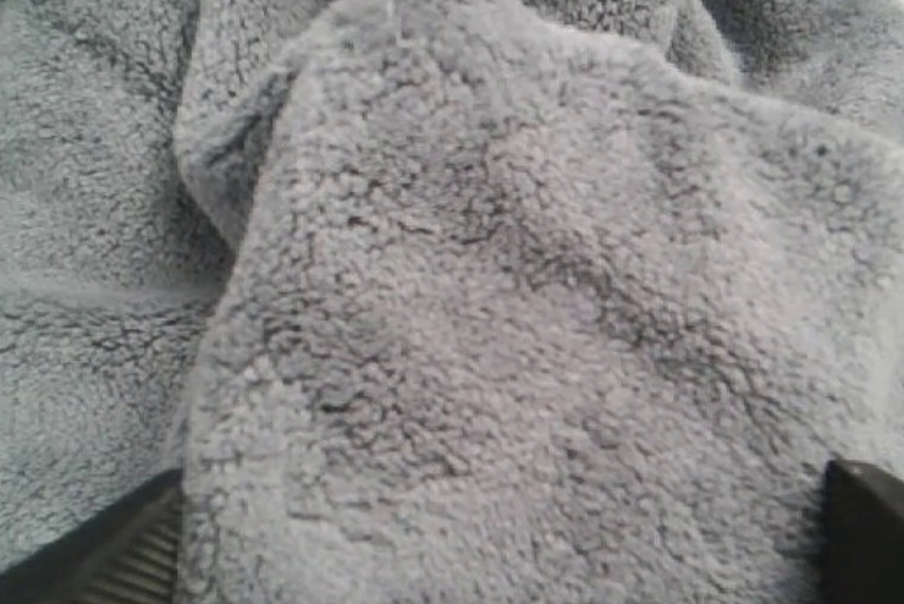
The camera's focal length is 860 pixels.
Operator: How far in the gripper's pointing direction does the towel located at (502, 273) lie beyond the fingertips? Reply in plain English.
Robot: The forward offset of the towel located at (502, 273) from the gripper's fingertips along the tool axis is 1.0 centimeters.
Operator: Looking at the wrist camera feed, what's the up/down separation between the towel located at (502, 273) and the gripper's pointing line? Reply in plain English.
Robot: Looking through the wrist camera, the vertical separation between the gripper's forward line and the towel located at (502, 273) is 3.9 centimeters up.
